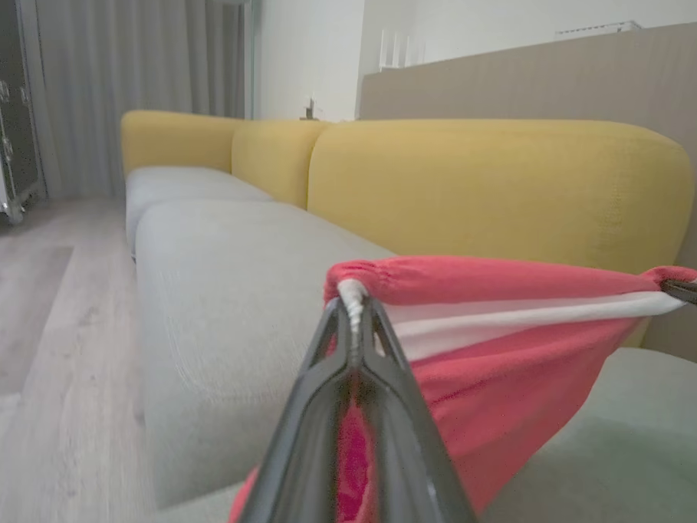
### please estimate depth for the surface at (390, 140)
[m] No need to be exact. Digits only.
1.1

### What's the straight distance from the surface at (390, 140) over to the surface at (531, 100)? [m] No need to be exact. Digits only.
0.4

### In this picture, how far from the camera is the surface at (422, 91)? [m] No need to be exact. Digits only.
1.4

